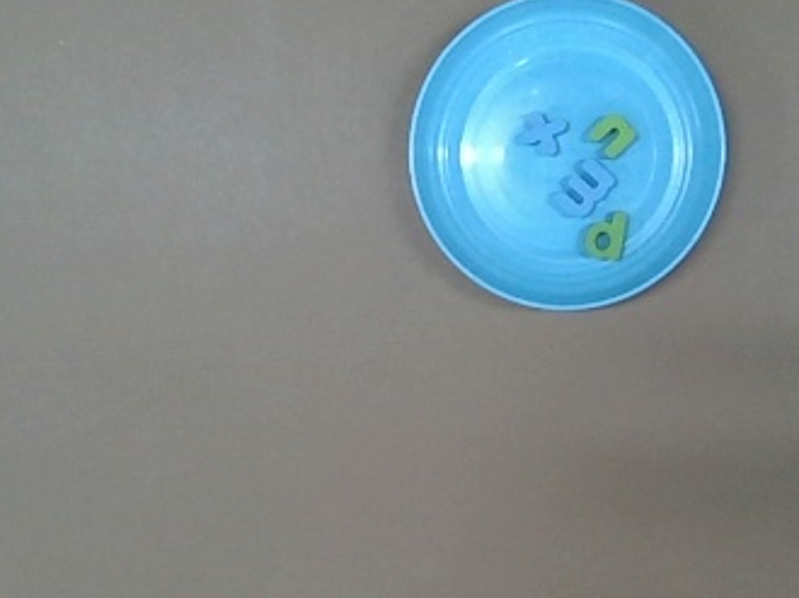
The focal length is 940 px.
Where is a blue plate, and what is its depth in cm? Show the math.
Position in the image: (567, 134)
Opposite edges: (410, 150), (725, 150)
Apparent size = 725 - 410 = 315 px
Physical size ≈ 19.9 cm
Depth = focal length * physical size / apparent size = 940 * 19.9 / 315 = 59.4 cm
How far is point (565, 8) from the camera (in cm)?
58.9
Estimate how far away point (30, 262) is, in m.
0.64
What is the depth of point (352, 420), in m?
0.64
